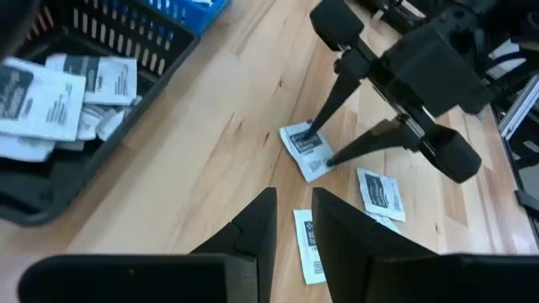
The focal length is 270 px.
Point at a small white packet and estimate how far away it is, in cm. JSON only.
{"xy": [312, 151], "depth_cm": 26.7}
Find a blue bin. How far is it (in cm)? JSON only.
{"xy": [195, 15], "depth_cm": 21.4}
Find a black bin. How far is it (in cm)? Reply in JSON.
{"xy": [96, 28], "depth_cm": 20.4}
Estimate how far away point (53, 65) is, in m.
0.18
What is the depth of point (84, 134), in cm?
17.0
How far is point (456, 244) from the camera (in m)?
0.30
